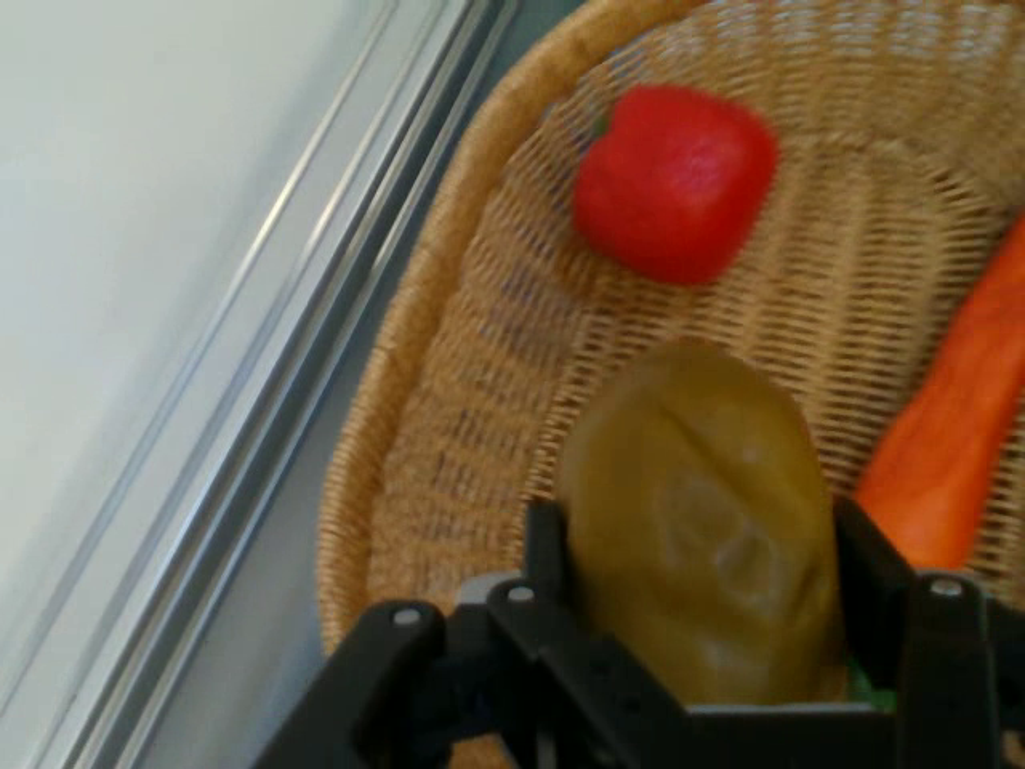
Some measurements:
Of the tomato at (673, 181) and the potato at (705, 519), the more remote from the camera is the tomato.
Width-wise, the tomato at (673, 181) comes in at 6.5 cm.
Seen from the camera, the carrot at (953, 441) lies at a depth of 30.7 cm.
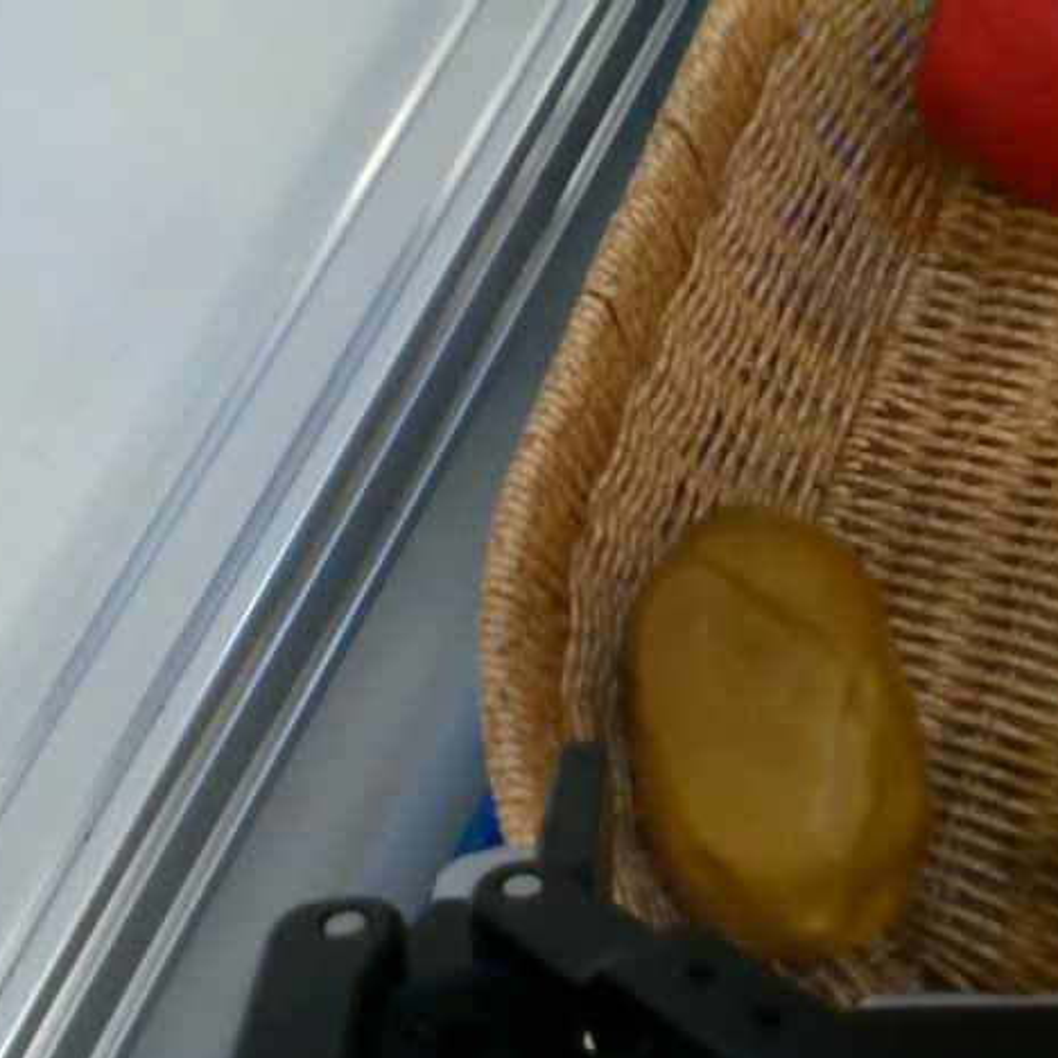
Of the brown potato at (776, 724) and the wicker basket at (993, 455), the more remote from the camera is the wicker basket.
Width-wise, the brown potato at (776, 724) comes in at 5.5 cm.
